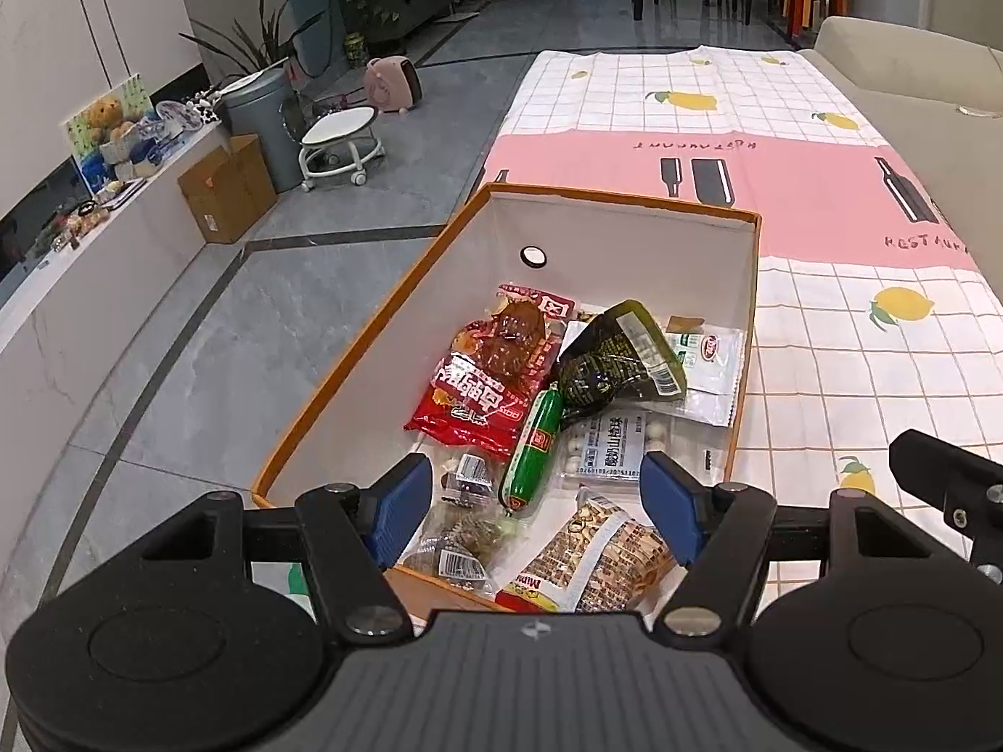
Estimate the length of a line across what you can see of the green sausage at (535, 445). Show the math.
Real size ≈ 8.7 cm
Endpoints: (510, 511), (558, 388)
Size in pixels = √((558 - 510)² + (511 - 388)²) = 132 px
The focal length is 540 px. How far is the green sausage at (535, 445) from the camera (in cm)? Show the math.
Depth = focal length · real size / size in pixels = 540 · 8.7 / 132 = 35.6 cm
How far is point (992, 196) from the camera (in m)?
0.538
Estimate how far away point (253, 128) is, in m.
1.474
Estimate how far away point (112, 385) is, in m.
1.077
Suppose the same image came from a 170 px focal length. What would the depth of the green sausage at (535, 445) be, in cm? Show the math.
Depth = focal length · real size / size in pixels = 170 · 8.7 / 132 = 11.2 cm
